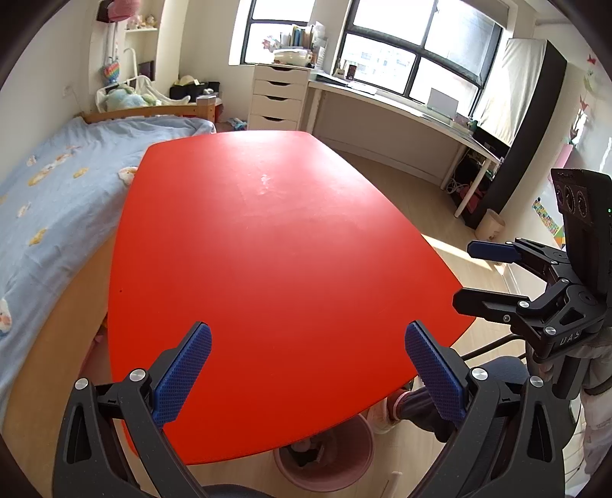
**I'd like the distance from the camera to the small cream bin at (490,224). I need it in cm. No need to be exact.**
About 132 cm

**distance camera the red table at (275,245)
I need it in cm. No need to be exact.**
About 33 cm

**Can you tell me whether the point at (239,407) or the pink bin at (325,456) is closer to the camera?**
The point at (239,407)

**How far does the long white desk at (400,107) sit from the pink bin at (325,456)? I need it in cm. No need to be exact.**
About 173 cm

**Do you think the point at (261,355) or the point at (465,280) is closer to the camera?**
The point at (261,355)

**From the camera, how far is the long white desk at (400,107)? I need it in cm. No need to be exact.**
About 118 cm

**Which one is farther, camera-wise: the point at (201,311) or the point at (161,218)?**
The point at (161,218)

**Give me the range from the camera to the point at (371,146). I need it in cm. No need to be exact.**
About 183 cm

